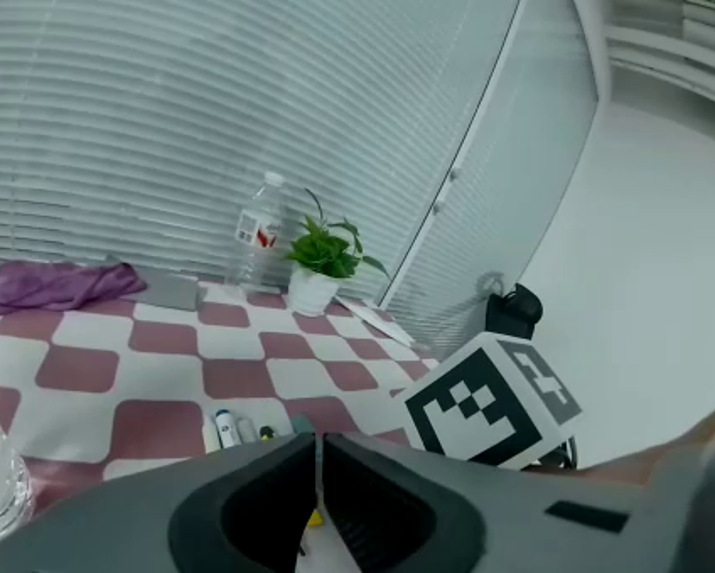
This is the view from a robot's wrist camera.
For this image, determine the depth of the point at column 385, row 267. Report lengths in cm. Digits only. 77.8
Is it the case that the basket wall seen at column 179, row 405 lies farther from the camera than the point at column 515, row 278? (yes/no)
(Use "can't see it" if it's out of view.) can't see it
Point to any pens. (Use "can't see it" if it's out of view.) column 228, row 428
